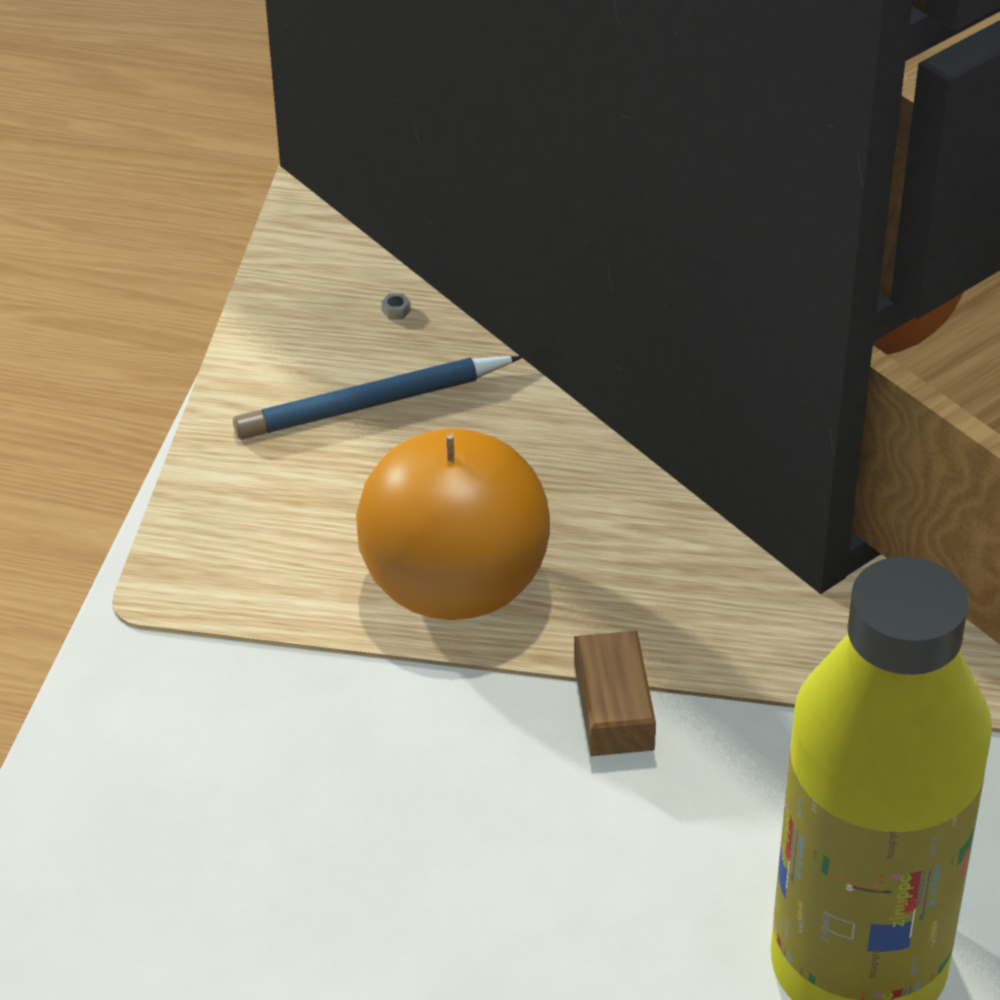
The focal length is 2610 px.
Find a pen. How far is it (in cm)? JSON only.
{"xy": [366, 395], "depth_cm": 94.9}
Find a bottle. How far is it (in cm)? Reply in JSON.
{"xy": [882, 795], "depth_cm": 68.7}
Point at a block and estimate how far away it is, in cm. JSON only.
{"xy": [614, 693], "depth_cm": 83.3}
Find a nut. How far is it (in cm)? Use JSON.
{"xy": [393, 302], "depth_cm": 99.6}
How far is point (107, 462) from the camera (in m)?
2.244
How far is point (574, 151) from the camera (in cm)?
88.0
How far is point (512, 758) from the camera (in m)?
0.837
